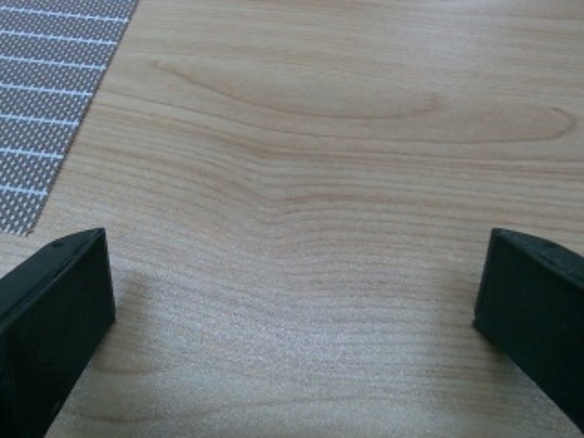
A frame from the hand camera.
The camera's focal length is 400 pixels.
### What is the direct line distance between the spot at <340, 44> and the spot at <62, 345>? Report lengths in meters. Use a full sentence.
The real-world distance between the spot at <340, 44> and the spot at <62, 345> is approximately 0.128 m.

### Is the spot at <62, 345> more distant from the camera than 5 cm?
Yes.

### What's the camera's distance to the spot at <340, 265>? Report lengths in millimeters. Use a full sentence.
The range from the camera to the spot at <340, 265> is 105 mm.

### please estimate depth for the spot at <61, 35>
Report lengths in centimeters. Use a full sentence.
Relative to the camera, the spot at <61, 35> sits at a depth of 13.6 cm.

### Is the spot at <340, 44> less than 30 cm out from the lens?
Yes.

